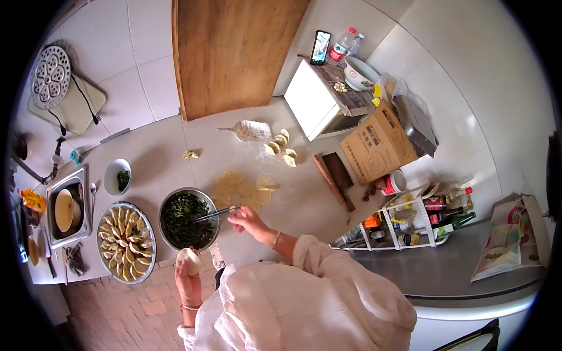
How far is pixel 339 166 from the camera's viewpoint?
2.917 feet

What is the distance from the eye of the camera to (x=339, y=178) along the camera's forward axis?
2.818 feet

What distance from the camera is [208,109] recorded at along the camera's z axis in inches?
28.05

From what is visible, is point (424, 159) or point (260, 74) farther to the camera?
point (424, 159)

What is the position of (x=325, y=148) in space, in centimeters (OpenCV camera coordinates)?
(19.6, -14.2, 89.3)

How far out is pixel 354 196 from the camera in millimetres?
846

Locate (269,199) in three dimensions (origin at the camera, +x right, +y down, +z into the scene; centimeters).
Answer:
(-6.6, 9.2, 70.3)

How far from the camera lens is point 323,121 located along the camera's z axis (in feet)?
2.34

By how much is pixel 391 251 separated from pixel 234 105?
3.862ft

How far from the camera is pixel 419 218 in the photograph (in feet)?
2.66

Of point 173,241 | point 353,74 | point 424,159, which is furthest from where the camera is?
point 424,159

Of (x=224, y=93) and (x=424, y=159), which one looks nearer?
(x=224, y=93)

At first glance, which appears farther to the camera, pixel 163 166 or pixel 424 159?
pixel 424 159

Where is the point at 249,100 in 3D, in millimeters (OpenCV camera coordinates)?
(-169, -354, 771)

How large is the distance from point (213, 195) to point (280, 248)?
1.084 feet

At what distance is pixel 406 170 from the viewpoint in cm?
86.2

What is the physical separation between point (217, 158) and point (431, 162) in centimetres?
102.9

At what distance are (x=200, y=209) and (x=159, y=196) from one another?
17.9 cm

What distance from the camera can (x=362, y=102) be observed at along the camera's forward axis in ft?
2.25

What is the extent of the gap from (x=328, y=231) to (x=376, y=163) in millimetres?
376

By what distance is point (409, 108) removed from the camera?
21.78 inches

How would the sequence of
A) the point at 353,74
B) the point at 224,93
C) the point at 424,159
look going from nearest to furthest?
the point at 353,74, the point at 224,93, the point at 424,159

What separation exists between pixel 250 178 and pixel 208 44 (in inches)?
21.05
